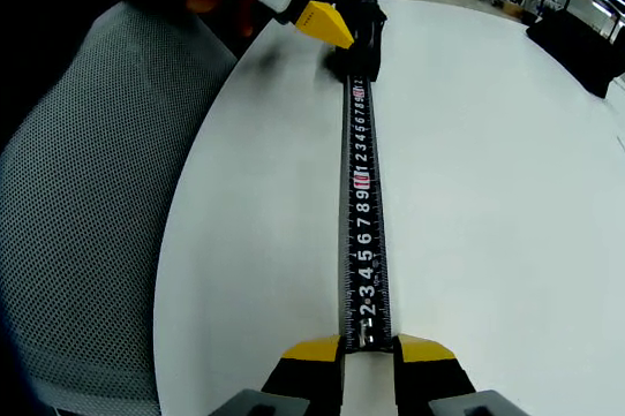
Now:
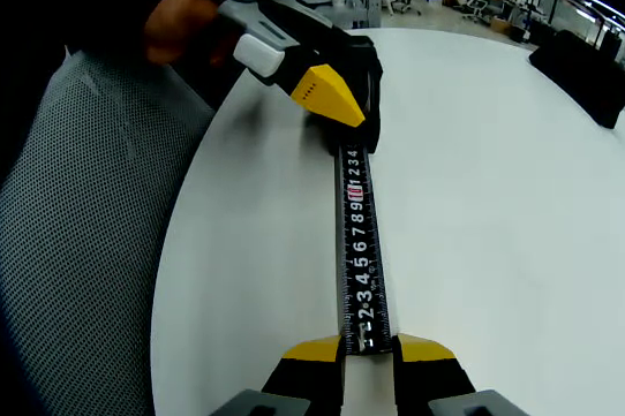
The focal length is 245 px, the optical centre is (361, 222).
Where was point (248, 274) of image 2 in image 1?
[268, 165]
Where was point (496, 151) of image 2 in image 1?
[482, 93]
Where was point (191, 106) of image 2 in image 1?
[218, 55]
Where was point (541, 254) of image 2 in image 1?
[519, 168]
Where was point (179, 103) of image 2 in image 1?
[207, 51]
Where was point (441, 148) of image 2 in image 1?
[434, 85]
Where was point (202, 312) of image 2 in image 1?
[222, 199]
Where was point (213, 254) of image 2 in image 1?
[238, 154]
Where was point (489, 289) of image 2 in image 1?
[471, 183]
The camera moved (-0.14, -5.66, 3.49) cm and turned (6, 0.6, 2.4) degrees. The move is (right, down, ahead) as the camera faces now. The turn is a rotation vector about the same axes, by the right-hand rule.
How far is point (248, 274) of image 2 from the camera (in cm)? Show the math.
Same point in image 1: (268, 165)
Lens distortion: too large to triangulate
Estimated depth: about 14.6 cm
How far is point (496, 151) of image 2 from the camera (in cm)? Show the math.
Same point in image 1: (482, 93)
Lens distortion: too large to triangulate
Estimated depth: about 19.7 cm
